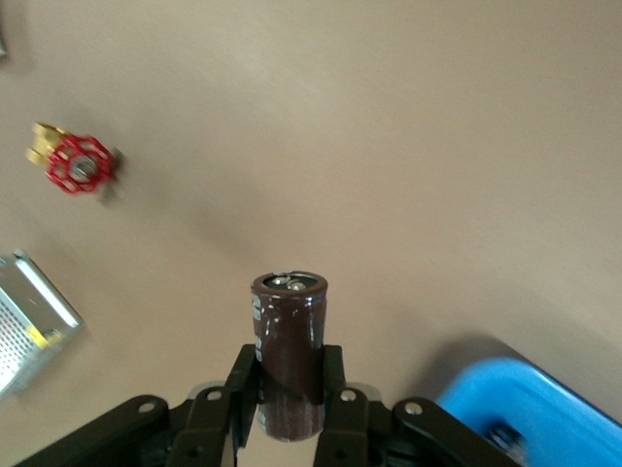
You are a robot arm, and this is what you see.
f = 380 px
**Question:** Ignore everything else; how wide is the capacitor located at <289, 356>?
Options: 55 mm | 26 mm
**Answer:** 26 mm

**Question:** Estimate depth: the capacitor located at <289, 356>.
Options: 86 mm | 141 mm | 230 mm
**Answer:** 141 mm

**Question:** Could you tell me how long the capacitor located at <289, 356> is in the real world?
Options: 264 mm | 132 mm | 66 mm | 33 mm
**Answer:** 66 mm

